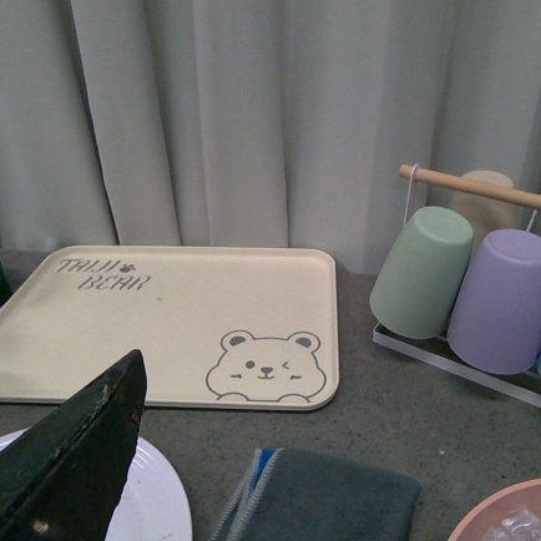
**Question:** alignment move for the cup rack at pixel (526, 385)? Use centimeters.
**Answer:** Right: 20.1 cm / down: 26.4 cm

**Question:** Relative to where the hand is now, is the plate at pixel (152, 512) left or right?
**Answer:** Left

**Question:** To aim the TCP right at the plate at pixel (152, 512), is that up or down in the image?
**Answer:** Down

